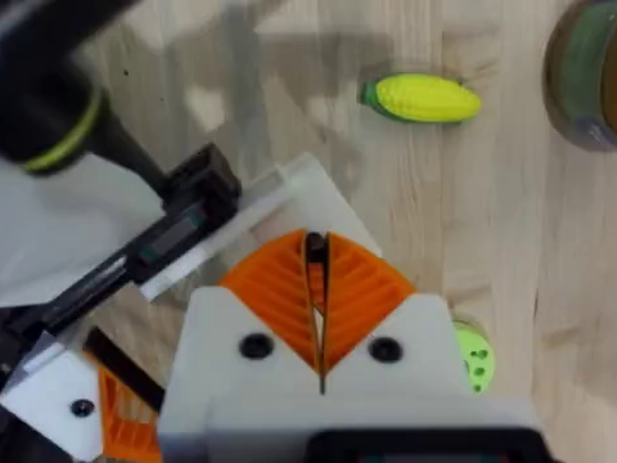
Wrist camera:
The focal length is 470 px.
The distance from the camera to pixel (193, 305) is 16 centimetres.
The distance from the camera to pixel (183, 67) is 34 centimetres.
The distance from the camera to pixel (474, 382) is 44 centimetres.
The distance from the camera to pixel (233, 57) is 34 centimetres.
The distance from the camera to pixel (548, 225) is 42 centimetres.
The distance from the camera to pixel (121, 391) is 23 centimetres.
